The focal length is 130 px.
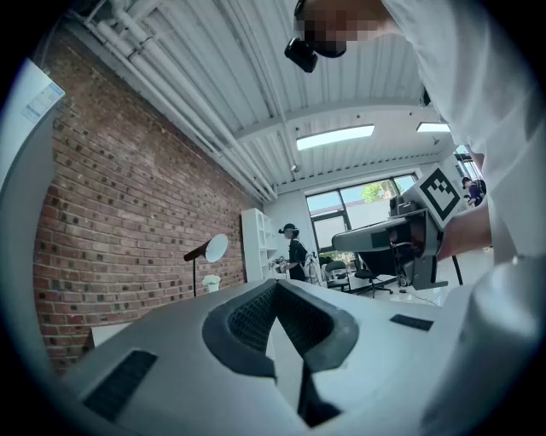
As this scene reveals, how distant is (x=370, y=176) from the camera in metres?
2.794

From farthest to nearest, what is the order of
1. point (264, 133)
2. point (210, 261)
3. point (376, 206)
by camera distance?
point (376, 206), point (264, 133), point (210, 261)

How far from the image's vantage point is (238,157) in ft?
6.741

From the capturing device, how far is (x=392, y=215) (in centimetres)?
16.2

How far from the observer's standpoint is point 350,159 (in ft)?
8.510

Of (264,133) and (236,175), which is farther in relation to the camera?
(236,175)

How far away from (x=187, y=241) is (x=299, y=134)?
7.087ft

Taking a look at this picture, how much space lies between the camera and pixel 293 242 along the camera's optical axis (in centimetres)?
177.7

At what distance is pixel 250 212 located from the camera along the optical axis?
2031 millimetres

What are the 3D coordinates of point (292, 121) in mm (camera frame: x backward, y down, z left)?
(-1438, -1245, -241)

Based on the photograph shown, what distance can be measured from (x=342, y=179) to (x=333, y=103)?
6.620 ft

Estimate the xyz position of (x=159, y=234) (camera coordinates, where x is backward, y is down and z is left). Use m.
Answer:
(-0.805, 0.135, 0.886)

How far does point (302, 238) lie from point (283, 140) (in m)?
2.071

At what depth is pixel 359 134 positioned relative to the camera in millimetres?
1471

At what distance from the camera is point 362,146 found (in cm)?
219.4

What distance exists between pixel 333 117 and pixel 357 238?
2.252m

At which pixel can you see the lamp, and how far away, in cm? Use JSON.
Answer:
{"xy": [207, 249], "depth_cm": 56.2}

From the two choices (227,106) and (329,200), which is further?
(329,200)
